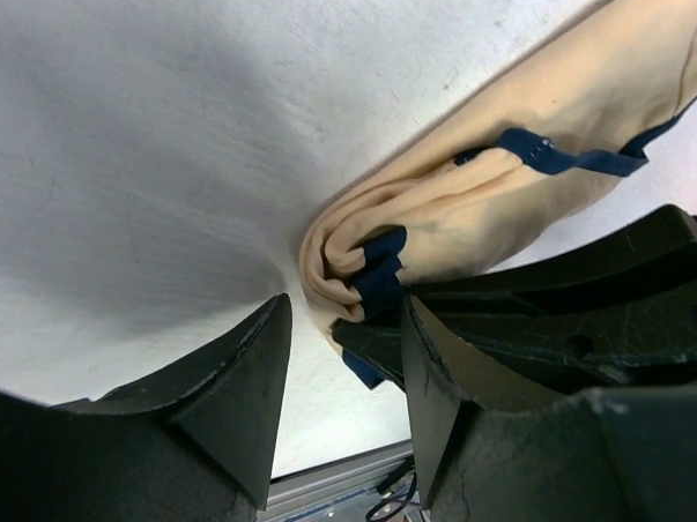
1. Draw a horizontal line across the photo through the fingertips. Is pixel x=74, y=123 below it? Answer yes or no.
no
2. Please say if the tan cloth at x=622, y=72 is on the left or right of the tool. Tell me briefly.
right
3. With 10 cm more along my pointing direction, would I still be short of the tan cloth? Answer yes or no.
no
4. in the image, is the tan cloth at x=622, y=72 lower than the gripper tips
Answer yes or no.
no
